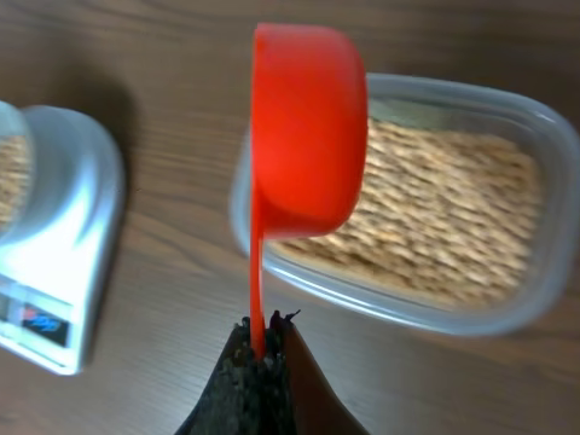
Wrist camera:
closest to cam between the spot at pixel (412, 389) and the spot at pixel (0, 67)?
the spot at pixel (412, 389)
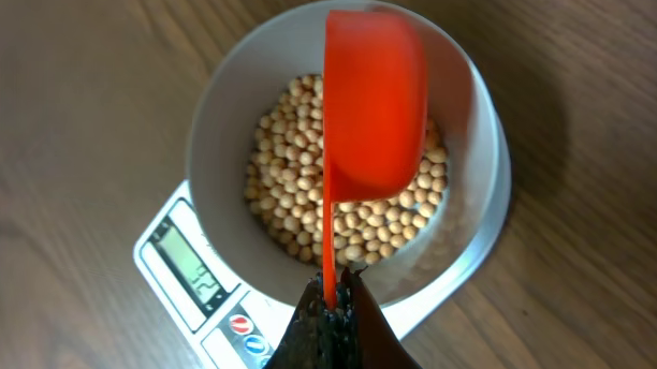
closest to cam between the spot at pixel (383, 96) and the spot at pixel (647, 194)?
the spot at pixel (383, 96)
